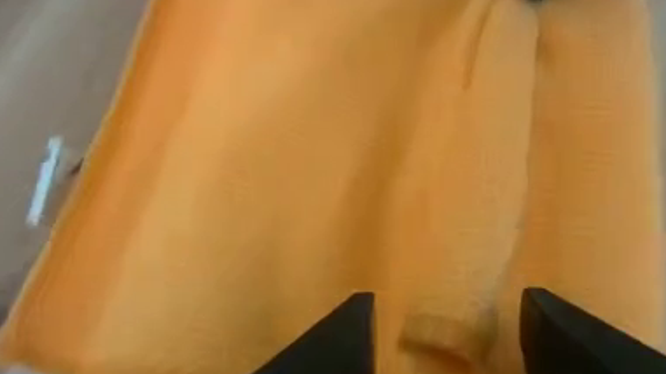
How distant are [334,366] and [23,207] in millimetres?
115

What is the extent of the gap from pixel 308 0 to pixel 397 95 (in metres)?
0.038

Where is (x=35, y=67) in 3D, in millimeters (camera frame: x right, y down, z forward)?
(-82, -33, 168)

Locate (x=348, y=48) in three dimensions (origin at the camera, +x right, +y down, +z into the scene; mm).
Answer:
(5, -38, 160)

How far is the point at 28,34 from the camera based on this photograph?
0.565ft

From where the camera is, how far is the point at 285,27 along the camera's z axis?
0.162 meters

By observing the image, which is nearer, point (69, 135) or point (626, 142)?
point (626, 142)

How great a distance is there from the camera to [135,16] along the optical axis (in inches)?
6.83

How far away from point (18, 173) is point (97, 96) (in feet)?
0.094

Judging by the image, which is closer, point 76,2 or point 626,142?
point 626,142

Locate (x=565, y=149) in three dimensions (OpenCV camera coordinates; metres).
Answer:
(0.060, -0.010, 0.141)

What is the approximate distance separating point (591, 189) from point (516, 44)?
4.6 cm

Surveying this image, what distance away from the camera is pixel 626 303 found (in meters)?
0.121

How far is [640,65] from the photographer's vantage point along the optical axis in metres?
0.149

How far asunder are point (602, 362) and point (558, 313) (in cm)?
1.9

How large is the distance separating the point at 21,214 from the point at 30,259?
1.3 cm

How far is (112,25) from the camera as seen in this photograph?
0.567 ft

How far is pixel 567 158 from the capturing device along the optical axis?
0.140 meters

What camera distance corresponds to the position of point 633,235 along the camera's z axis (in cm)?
12.8

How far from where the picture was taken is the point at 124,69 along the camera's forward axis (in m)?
0.156
